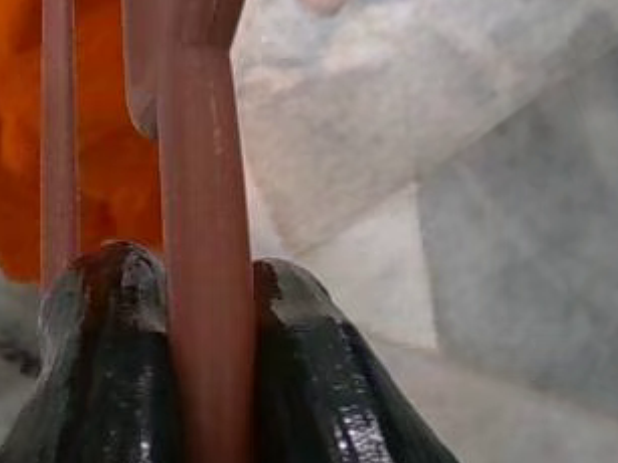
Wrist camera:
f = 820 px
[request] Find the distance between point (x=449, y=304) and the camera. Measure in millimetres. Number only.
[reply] 784
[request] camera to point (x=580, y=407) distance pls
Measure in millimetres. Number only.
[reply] 780
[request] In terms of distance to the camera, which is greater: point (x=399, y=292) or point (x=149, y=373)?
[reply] point (x=399, y=292)
